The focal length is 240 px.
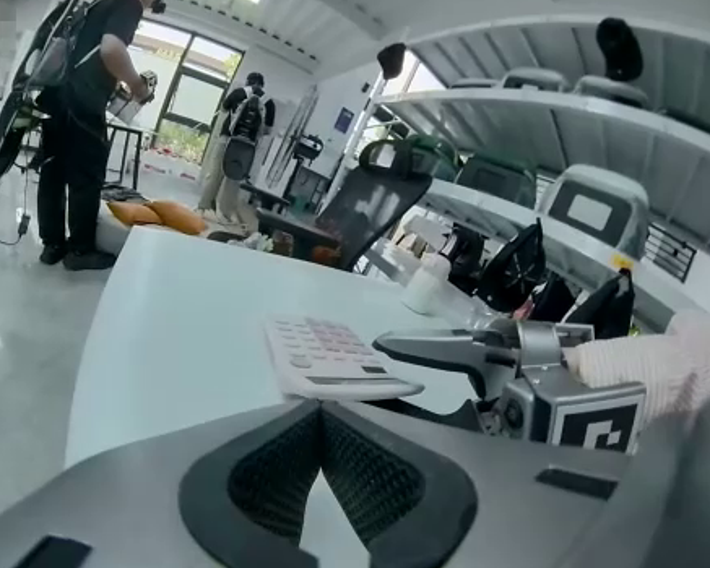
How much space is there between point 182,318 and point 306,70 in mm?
4826

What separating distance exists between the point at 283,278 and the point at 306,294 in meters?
0.05

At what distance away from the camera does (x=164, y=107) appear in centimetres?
262.0

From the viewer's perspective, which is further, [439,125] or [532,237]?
[439,125]

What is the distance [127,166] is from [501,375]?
12.750 feet

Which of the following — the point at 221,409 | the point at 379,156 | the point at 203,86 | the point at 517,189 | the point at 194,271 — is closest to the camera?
the point at 221,409

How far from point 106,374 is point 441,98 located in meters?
1.33

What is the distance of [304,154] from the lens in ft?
5.05

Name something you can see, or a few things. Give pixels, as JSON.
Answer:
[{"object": "calculator", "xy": [332, 356]}]

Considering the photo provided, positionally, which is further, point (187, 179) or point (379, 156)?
point (187, 179)

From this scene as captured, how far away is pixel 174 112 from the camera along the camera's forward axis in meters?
2.75

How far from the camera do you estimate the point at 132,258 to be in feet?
0.73

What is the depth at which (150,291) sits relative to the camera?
0.20 meters

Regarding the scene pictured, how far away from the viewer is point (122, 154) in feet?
6.36

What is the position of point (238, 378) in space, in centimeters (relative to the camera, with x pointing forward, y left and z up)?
(17.7, 9.3, -7.9)

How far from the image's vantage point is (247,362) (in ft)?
0.65

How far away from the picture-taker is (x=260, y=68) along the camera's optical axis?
2968 millimetres

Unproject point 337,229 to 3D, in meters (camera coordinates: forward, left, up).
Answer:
(0.982, 0.069, 0.221)
